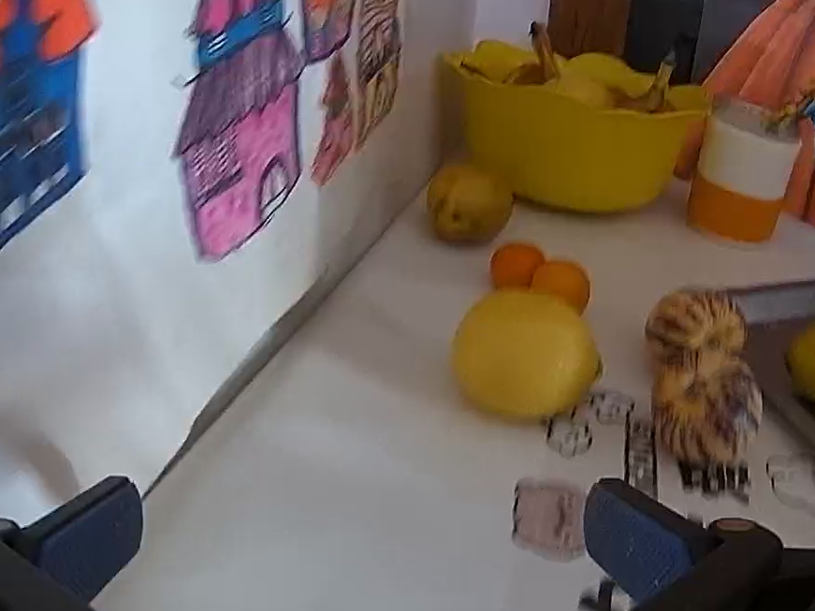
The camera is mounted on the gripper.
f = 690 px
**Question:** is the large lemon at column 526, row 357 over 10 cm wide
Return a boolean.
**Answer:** False

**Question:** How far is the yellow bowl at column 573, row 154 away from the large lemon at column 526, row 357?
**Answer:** I'd say 23.2 cm.

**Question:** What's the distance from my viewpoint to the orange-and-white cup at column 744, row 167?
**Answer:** 45.3 cm.

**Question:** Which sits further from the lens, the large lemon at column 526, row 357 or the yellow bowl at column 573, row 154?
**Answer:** The farther one is the yellow bowl.

